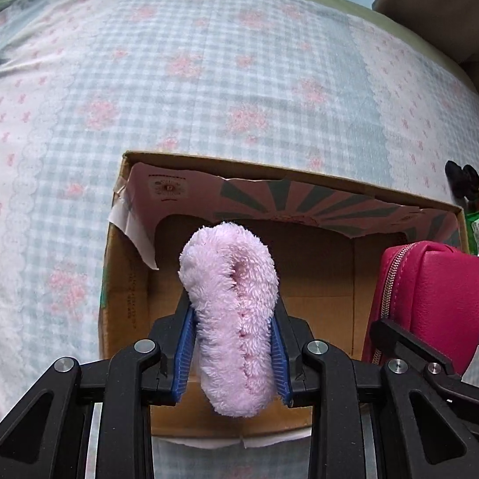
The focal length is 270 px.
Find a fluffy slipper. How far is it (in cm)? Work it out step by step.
Location: (231, 310)
Edges: (197, 327), (273, 312)
Size in the image = sqrt((273 - 197)**2 + (327 - 312)**2) = 77 px
Real size ~ 2.8 cm
Distance from the camera = focal length * real size / size in the image = 270 * 2.8 / 77 = 9.8 cm
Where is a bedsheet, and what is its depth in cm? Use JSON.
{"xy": [64, 104], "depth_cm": 24.8}
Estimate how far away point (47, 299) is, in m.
0.206
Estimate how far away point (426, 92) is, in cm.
37.0
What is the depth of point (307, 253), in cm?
25.3
